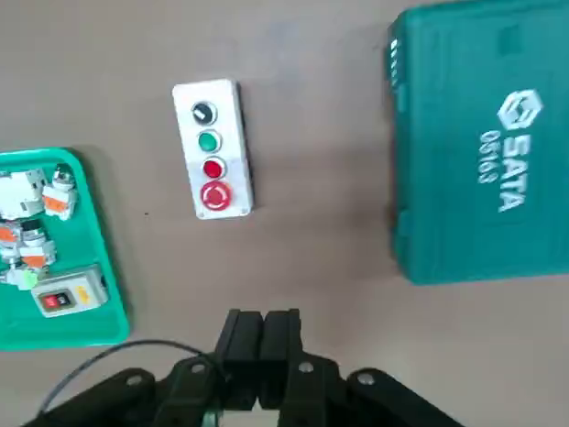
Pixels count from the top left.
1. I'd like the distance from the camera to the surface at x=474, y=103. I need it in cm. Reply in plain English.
Looking through the camera, the surface at x=474, y=103 is about 39.9cm away.
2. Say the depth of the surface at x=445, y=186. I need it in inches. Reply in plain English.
The distance from the camera to the surface at x=445, y=186 is 17.1in.
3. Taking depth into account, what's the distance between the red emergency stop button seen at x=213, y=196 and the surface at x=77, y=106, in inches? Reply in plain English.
The real-world distance between the red emergency stop button seen at x=213, y=196 and the surface at x=77, y=106 is approximately 9.7in.
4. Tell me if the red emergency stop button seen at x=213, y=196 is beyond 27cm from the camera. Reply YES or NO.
YES
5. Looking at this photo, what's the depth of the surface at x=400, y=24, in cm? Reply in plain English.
From where the picture was taken, the surface at x=400, y=24 is about 39.4cm away.
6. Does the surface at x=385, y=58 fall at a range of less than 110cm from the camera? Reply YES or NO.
YES
